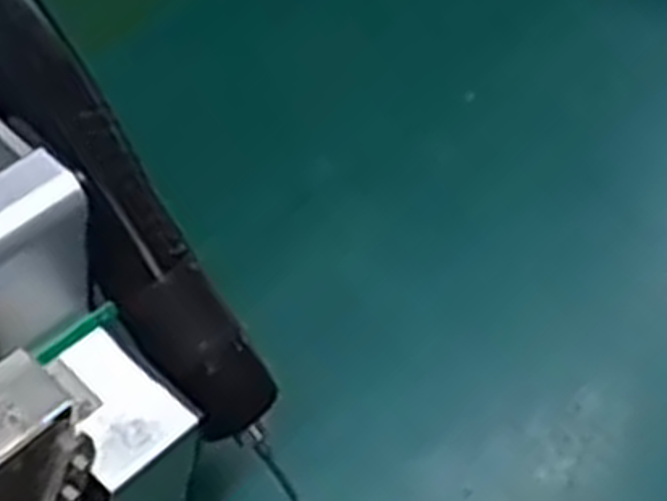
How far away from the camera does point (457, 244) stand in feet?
1.98

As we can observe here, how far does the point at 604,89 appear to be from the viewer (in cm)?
66.8

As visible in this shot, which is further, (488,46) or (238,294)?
(488,46)

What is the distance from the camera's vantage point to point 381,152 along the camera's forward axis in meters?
0.63

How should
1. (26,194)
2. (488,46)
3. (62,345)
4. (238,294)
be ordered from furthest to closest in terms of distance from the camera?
(488,46) > (238,294) > (62,345) > (26,194)

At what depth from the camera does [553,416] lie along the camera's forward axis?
0.54 m

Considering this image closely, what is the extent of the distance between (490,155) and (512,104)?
0.120 ft

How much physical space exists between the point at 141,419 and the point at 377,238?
0.736 feet

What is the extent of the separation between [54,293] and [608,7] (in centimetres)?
39.3

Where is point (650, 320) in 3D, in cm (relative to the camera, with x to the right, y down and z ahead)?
(13.9, 3.1, 57.2)

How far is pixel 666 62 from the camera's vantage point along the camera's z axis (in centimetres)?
68.5

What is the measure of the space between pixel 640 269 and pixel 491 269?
0.223ft

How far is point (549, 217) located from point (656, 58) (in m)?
0.14

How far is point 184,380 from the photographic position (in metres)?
0.44

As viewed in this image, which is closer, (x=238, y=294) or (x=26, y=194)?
(x=26, y=194)

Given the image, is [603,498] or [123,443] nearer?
[123,443]

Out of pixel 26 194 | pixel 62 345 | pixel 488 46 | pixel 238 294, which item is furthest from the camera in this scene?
pixel 488 46

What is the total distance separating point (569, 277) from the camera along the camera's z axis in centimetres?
58.5

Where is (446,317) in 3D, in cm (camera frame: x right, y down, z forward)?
(5.0, 3.0, 57.6)

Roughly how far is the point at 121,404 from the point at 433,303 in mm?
206

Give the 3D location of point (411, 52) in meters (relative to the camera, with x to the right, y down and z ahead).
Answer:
(0.040, -0.102, 0.649)

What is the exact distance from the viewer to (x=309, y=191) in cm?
62.4

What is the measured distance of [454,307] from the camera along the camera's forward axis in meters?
0.58
